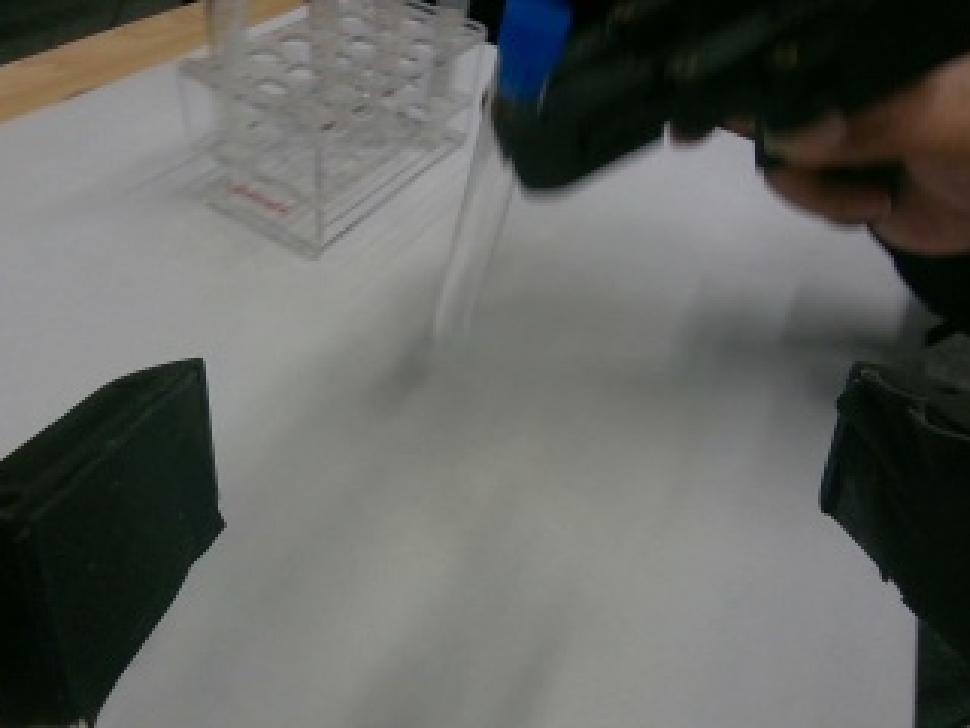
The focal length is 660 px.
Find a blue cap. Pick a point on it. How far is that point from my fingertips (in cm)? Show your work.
Where the fingertips would meet: at (513, 408), depth ~ 11.4 cm
Blue cap: at (516, 68), depth ~ 16.2 cm
Ahead = object depth - fingertip depth = 16.2 - 11.4 = 4.8 cm
Right of the fingertips ~ 0.5 cm
Down from the fingertips ~ -8.1 cm
Distance = sqrt(ahead**2 + right**2 + down**2) = sqrt(4.8**2 + 0.5**2 + (-8.1)**2) = 9.4 cm
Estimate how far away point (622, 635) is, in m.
0.222
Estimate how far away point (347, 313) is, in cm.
30.8
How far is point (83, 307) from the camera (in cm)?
28.6
